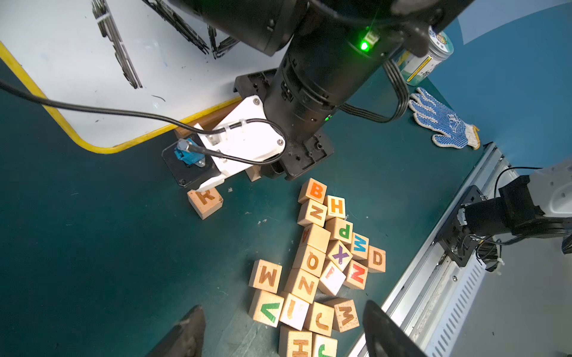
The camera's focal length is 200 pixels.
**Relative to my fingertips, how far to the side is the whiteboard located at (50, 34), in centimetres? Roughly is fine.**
left: 16

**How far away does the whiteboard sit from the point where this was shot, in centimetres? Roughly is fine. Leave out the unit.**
13

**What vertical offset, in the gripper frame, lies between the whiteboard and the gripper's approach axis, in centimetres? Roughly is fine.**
up: 11

